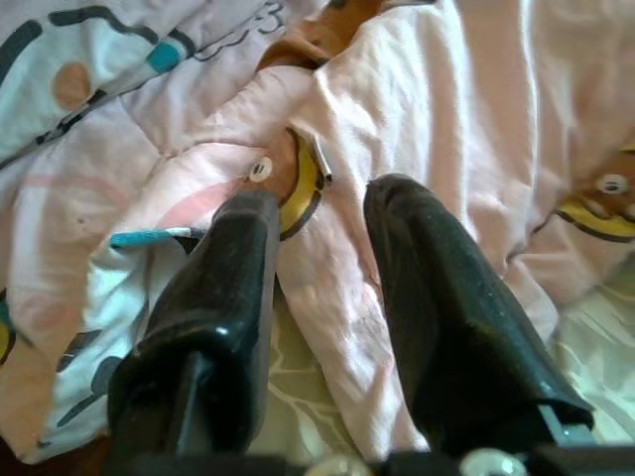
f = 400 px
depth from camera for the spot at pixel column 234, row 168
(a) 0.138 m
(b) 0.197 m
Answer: (b)
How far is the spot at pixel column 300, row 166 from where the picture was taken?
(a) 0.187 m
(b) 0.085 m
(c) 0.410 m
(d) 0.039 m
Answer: (a)
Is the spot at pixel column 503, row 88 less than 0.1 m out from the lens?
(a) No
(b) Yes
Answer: (a)
